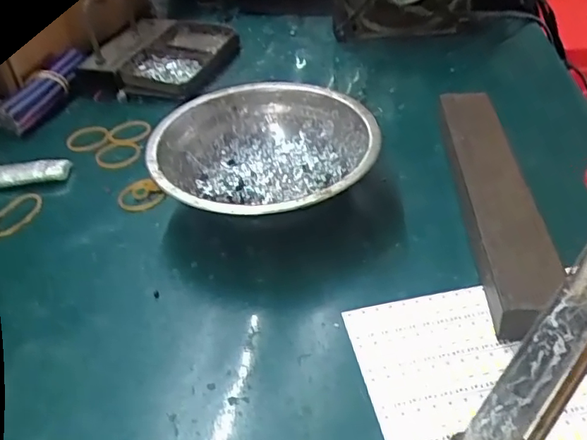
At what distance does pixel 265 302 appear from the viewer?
0.863 ft

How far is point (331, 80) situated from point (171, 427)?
0.31 meters

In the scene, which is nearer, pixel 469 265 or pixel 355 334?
pixel 355 334

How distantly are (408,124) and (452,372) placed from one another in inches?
7.93

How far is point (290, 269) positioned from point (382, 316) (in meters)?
0.06

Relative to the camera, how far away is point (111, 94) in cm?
45.0

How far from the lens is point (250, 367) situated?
234 mm

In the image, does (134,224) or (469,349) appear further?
(134,224)

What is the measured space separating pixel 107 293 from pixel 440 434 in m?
0.17

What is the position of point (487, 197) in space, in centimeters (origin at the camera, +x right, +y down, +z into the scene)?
(10.2, -1.2, 28.5)

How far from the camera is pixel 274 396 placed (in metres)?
0.22

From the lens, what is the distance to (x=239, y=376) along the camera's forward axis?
0.760ft

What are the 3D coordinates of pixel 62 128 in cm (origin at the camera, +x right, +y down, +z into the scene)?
(-17.6, -7.0, 41.5)

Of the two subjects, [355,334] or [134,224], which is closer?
[355,334]

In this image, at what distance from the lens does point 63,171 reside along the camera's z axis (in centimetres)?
35.5

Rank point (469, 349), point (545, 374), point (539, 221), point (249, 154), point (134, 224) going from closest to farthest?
point (545, 374), point (469, 349), point (539, 221), point (134, 224), point (249, 154)

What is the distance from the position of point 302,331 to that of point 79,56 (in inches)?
13.12

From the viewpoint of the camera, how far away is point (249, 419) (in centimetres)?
21.7

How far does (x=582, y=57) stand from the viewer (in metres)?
1.04

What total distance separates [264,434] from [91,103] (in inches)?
12.84

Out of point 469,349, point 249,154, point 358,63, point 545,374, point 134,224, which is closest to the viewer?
point 545,374

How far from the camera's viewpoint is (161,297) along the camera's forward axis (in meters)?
0.27

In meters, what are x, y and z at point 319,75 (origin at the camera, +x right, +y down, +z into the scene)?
(0.021, -0.117, 0.442)
